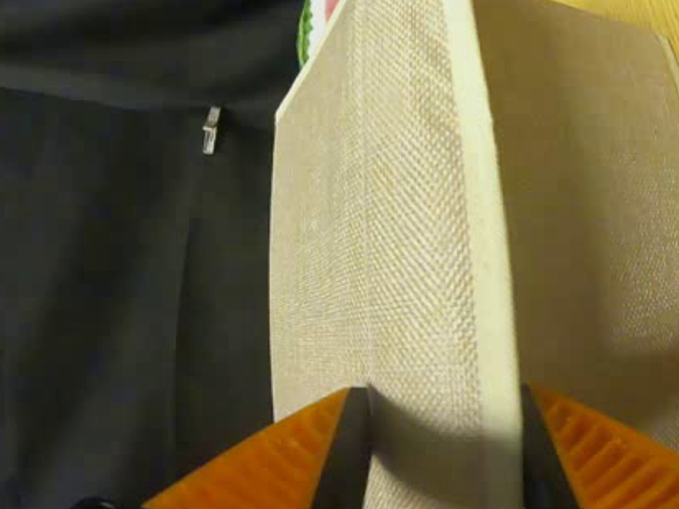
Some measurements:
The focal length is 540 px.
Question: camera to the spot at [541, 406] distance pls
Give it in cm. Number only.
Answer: 13.4

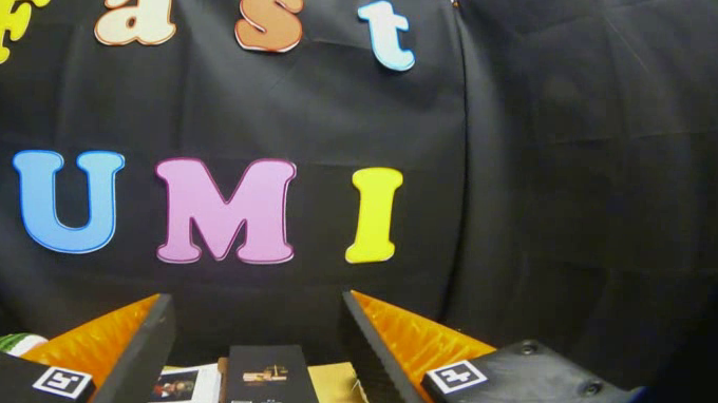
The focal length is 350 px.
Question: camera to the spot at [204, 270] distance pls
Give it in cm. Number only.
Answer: 82.5

